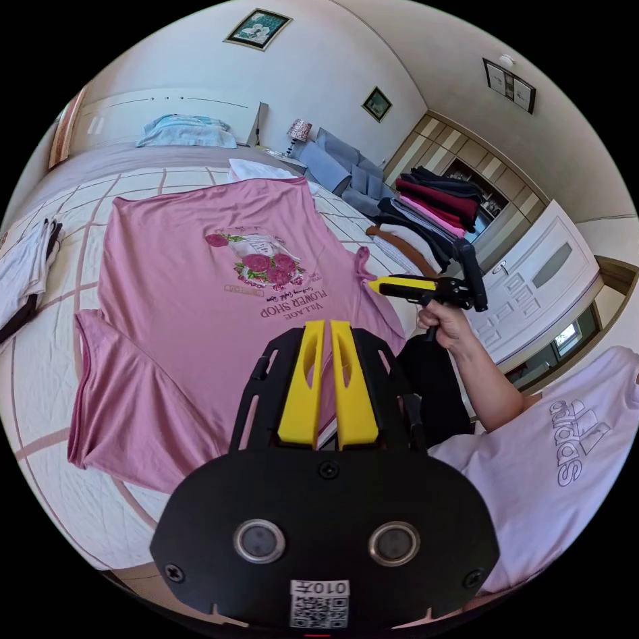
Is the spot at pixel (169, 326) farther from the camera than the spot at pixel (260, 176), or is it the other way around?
The spot at pixel (260, 176)
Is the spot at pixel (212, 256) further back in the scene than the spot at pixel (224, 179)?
Nope
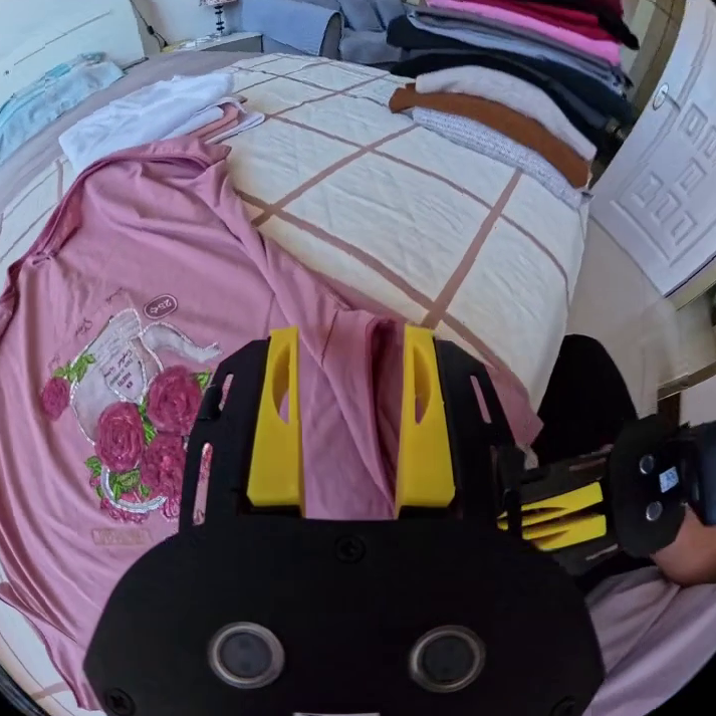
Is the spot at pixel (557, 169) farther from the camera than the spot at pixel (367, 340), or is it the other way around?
The spot at pixel (557, 169)
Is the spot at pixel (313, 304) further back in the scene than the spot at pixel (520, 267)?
Nope
